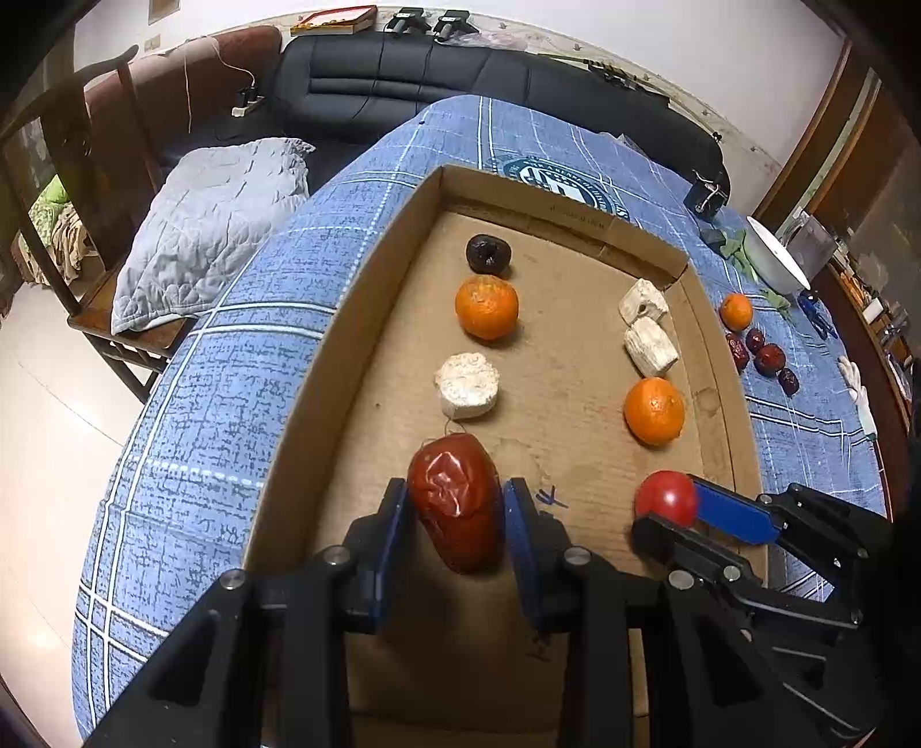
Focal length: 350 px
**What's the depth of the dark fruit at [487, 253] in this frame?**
Around 7.2 inches.

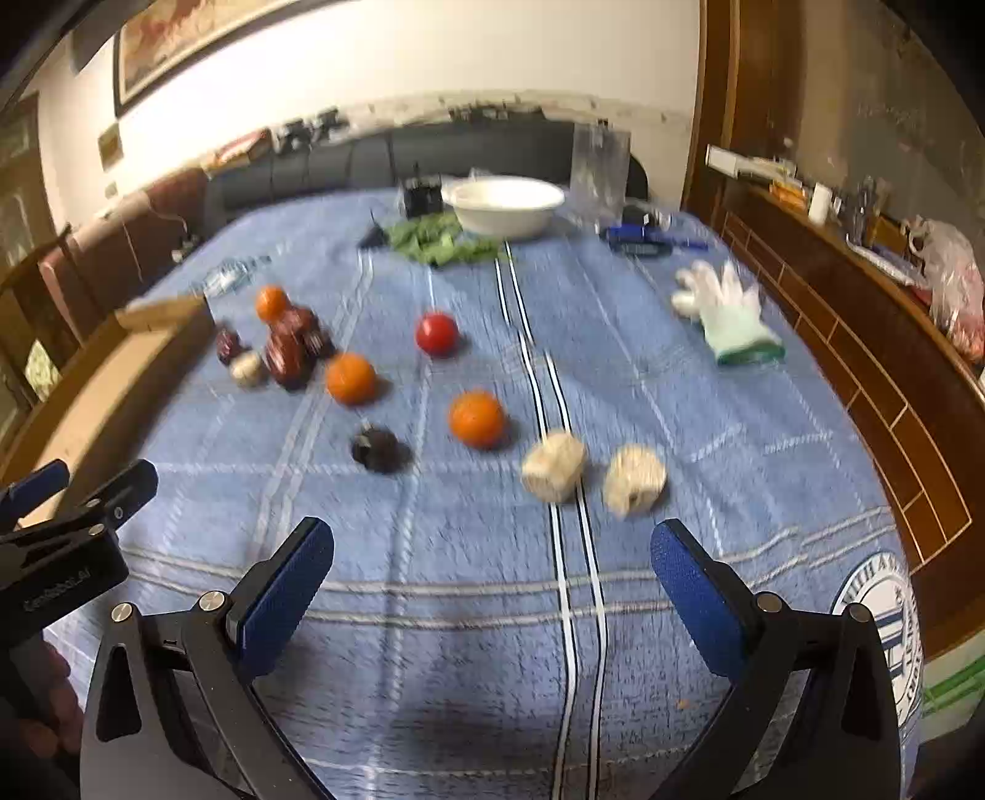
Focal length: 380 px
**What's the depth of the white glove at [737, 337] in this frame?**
Around 9.8 inches.

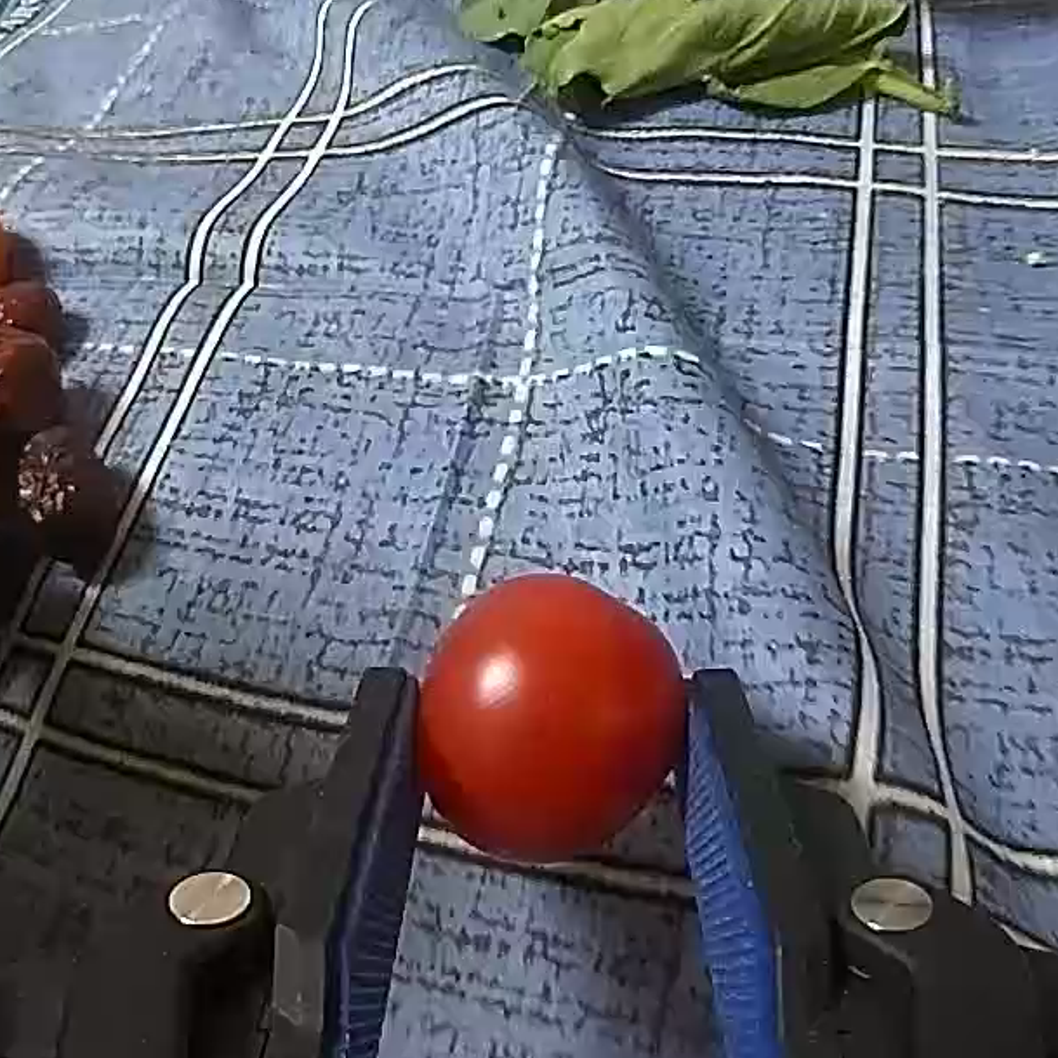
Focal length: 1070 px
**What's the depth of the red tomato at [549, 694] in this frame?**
Around 4.2 inches.

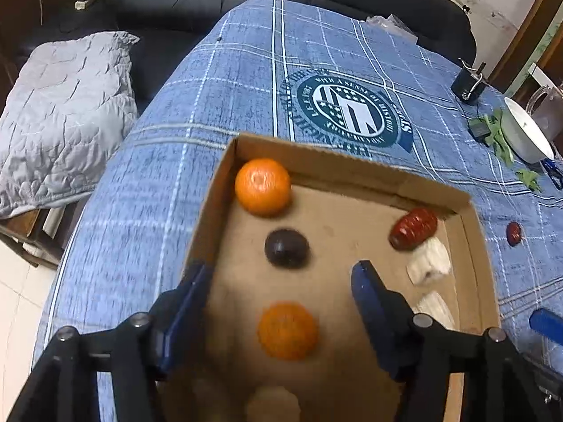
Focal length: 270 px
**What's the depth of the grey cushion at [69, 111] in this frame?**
Around 15.5 inches.

